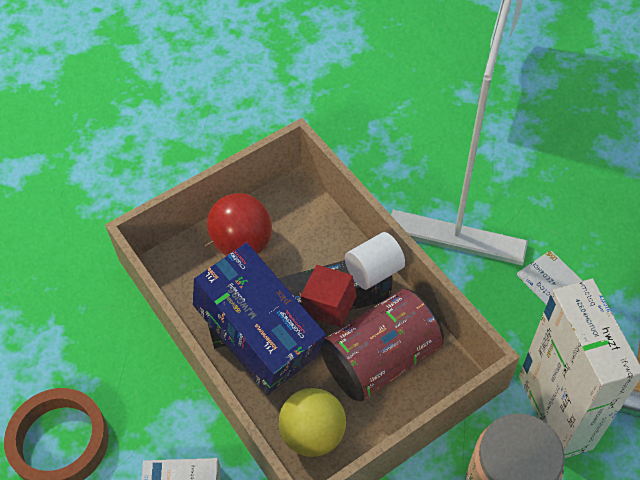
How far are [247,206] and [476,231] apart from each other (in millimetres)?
267

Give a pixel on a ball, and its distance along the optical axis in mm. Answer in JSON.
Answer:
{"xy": [312, 422], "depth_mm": 858}

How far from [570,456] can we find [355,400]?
0.731 ft

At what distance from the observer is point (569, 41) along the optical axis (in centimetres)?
121.8

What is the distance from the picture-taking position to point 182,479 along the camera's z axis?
0.87 meters

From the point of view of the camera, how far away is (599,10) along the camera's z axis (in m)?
1.25

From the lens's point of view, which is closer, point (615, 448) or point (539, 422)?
point (539, 422)

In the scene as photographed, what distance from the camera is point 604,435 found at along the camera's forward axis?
914 millimetres

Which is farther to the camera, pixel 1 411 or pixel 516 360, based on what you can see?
pixel 1 411

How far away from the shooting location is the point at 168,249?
3.427 feet

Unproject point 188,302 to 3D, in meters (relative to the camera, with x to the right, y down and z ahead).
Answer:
(-0.147, 0.070, 1.005)

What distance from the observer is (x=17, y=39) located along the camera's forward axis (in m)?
1.24

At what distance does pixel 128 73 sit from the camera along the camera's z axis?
1.20 meters

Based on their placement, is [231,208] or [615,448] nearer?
[615,448]

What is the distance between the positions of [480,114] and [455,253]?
0.737 ft

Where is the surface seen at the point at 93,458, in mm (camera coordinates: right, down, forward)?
(-224, 216, 890)

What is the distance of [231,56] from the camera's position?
3.990ft

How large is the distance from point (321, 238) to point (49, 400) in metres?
0.35

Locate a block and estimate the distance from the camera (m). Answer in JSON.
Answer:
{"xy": [329, 295], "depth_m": 0.900}
